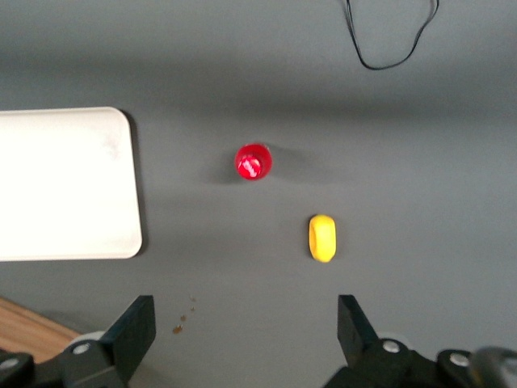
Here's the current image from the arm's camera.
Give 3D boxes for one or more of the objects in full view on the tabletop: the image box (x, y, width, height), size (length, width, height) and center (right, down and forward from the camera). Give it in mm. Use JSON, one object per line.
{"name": "red plastic cup", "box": [234, 143, 38, 37], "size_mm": [44, 38, 184], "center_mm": [-3, -51, 442]}
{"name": "yellow oval block", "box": [309, 214, 27, 49], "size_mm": [80, 39, 42], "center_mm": [107, 74, 534]}

